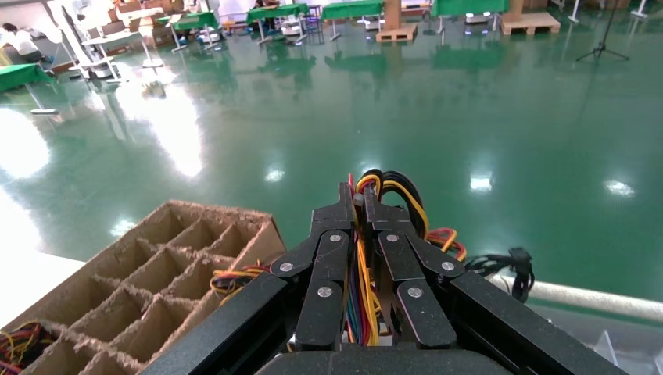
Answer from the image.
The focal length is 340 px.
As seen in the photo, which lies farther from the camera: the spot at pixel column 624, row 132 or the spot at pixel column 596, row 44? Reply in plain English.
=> It would be the spot at pixel column 596, row 44.
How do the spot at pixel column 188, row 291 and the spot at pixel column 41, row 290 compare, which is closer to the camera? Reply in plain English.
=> The nearer one is the spot at pixel column 188, row 291.
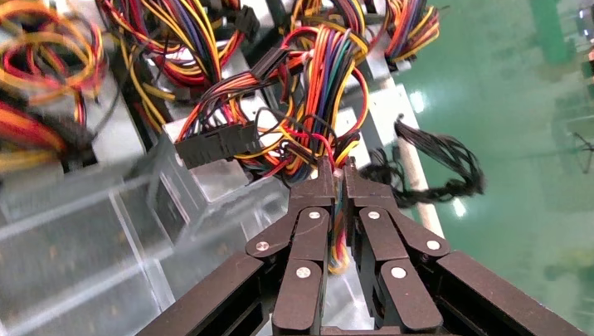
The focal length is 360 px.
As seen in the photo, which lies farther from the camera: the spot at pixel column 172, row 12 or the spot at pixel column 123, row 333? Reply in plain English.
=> It would be the spot at pixel column 123, row 333.
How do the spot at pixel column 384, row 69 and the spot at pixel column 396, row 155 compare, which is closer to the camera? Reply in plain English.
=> The nearer one is the spot at pixel column 384, row 69.
